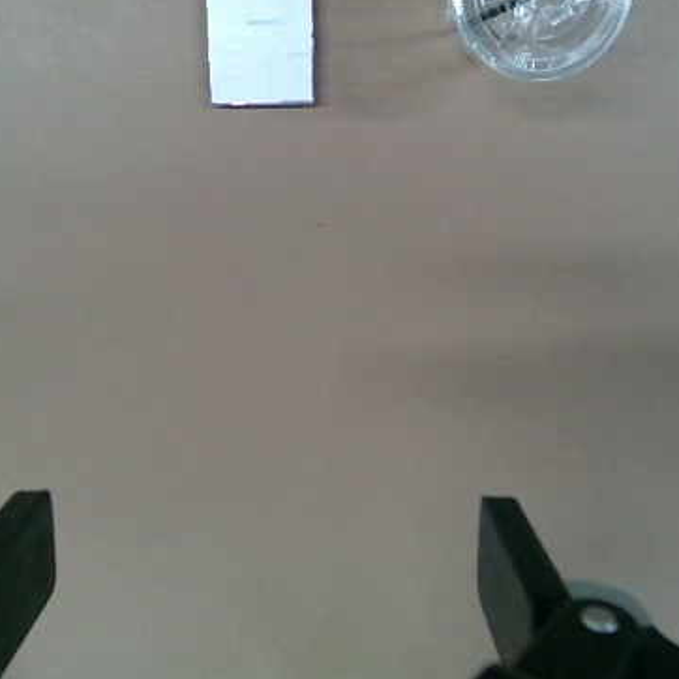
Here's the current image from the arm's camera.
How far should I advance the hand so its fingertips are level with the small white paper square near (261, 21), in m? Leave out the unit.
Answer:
0.368
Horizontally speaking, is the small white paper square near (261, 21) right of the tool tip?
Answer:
No.
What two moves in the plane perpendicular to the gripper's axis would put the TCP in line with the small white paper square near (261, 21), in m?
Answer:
0.028 to the left and 0.179 up
